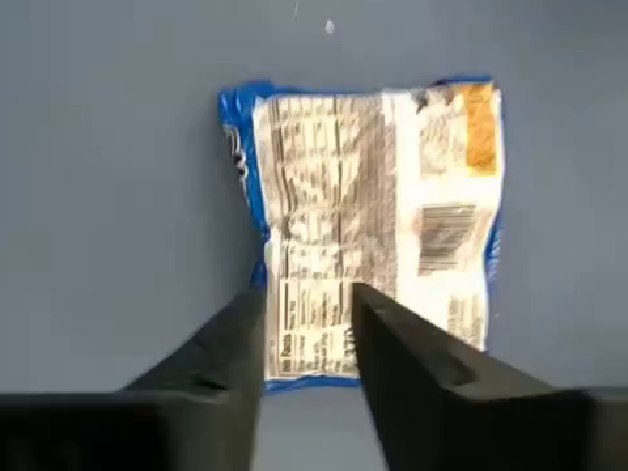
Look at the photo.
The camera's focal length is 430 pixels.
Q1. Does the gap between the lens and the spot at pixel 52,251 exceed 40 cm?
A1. no

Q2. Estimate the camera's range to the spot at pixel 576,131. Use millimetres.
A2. ~219 mm

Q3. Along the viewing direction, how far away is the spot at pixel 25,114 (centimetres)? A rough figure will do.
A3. ~16 cm

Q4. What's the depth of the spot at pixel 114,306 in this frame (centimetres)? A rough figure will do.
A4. ~18 cm

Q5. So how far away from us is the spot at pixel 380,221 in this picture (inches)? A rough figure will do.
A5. ~7 in

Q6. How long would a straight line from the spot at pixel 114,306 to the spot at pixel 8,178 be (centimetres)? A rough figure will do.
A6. ~7 cm

